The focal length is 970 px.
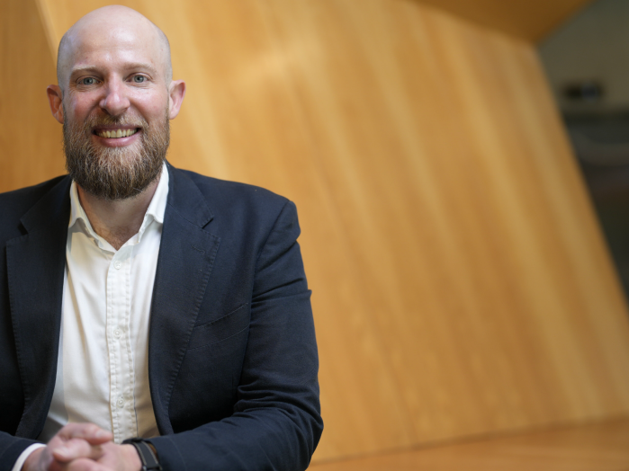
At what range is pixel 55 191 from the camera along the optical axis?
73.7 inches

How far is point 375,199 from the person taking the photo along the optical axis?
325 cm

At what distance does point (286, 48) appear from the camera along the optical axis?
9.97 feet

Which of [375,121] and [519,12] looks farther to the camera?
[519,12]

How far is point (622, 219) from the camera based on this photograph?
5807 millimetres

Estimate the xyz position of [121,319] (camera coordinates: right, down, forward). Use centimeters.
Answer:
(-35, 15, 176)

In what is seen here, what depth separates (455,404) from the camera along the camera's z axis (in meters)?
3.32

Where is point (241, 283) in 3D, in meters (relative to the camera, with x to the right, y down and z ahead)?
(-0.13, 0.09, 1.77)

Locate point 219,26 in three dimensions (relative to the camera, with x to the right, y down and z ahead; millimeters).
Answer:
(-275, -603, 2812)

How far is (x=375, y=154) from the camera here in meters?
3.33

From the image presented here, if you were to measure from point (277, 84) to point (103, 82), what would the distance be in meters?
1.22

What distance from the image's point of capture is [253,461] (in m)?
1.55

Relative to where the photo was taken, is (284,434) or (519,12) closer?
(284,434)

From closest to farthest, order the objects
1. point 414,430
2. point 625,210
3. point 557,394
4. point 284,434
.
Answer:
point 284,434, point 414,430, point 557,394, point 625,210

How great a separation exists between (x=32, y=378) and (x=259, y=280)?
44 cm

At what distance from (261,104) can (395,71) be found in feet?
2.80

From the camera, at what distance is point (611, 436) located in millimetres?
3482

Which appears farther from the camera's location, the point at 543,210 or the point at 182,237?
the point at 543,210

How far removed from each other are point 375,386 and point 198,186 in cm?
126

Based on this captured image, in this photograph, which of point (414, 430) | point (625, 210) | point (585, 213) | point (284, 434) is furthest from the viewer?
point (625, 210)

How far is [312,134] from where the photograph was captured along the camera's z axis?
304 cm

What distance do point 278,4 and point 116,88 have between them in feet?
4.64

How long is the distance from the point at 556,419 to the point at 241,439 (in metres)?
2.52
